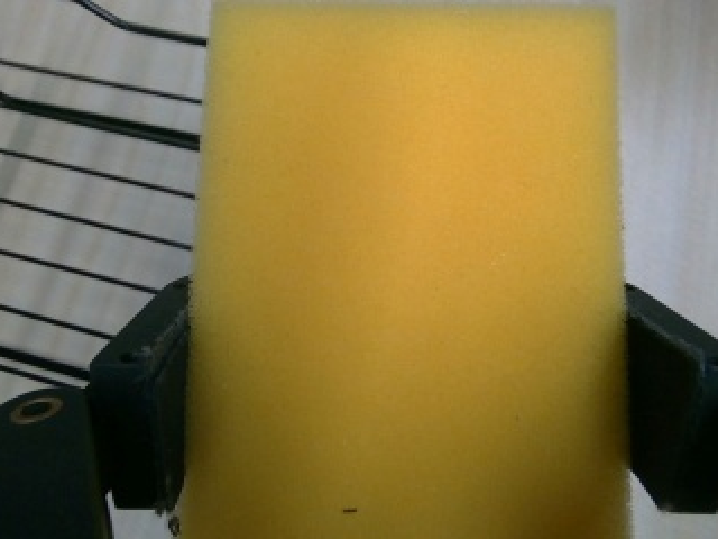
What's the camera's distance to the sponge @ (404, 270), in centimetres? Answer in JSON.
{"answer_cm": 7.0}
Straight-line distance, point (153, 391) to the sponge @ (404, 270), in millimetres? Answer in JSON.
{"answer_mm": 39}
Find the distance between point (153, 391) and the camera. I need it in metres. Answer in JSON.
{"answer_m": 0.066}
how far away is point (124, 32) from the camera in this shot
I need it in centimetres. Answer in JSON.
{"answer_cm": 22.3}
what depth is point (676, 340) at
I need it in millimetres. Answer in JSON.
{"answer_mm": 71}
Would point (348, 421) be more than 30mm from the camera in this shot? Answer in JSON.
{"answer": true}
